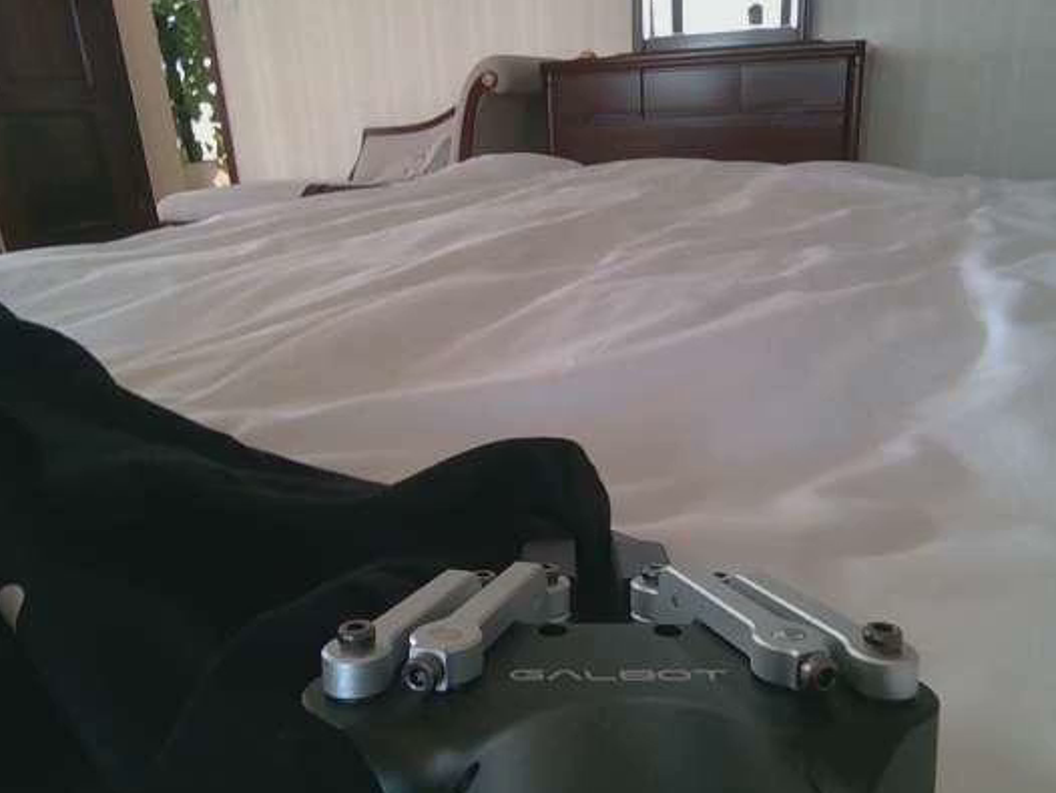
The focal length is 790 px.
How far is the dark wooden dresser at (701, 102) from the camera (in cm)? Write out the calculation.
Physical size ≈ 110.3 cm
Edge pixels: (549, 104), (860, 101)
Size in pixels = √((860 - 549)² + (104 - 101)²) = 311 px
Distance = focal length · physical size / size in pixels = 790 · 110.3 / 311 = 280.2 cm
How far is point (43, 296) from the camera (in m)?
0.602
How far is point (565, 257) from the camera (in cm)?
65.6
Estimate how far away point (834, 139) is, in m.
2.608
